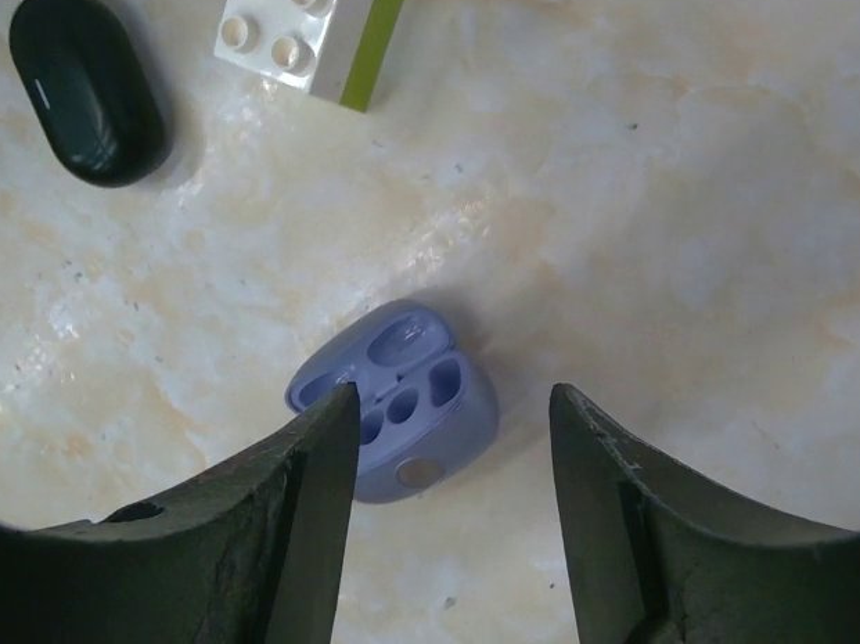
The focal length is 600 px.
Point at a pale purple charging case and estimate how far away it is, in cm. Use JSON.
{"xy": [428, 394], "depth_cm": 18.0}
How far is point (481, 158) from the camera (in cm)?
19.3
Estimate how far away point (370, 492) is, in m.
0.188
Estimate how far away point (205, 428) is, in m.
0.236
